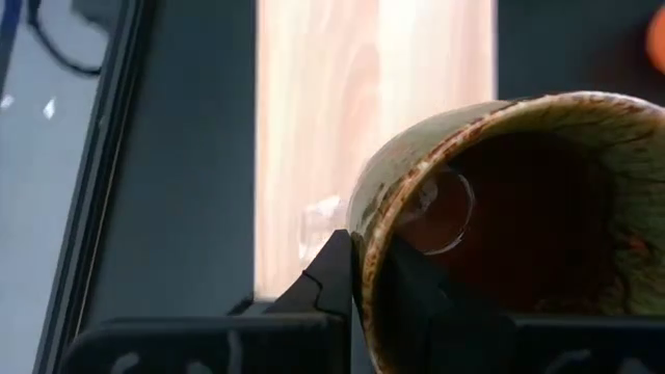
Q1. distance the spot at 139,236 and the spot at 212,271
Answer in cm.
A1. About 7.9 cm, straight-line.

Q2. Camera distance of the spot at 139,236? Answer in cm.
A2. The depth is 32.0 cm.

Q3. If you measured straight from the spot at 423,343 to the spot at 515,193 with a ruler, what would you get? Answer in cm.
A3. They're about 10.9 cm apart.

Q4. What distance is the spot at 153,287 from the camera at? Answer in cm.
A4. It's 32.0 cm away.

